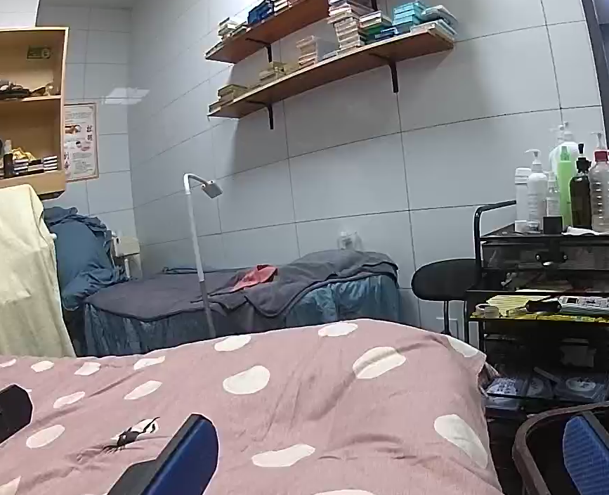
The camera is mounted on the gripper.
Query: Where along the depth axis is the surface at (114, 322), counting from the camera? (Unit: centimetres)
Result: approx. 179cm
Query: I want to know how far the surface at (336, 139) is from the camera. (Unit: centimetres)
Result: approx. 176cm
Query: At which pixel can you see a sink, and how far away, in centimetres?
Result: I don't see a sink.
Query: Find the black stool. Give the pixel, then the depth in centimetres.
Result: (448, 279), 128cm
